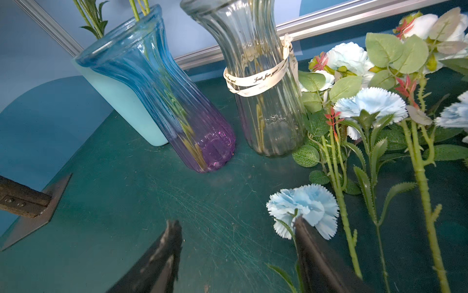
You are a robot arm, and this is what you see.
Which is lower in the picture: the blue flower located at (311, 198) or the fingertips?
The fingertips.
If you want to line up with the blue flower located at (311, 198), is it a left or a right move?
Right.
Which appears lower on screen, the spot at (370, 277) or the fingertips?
The spot at (370, 277).
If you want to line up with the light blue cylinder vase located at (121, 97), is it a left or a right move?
Left.
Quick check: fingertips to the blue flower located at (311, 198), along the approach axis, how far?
6.5 centimetres.
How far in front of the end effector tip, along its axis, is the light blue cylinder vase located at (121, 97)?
25.1 centimetres.
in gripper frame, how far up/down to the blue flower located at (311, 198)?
Down: 4.0 centimetres.
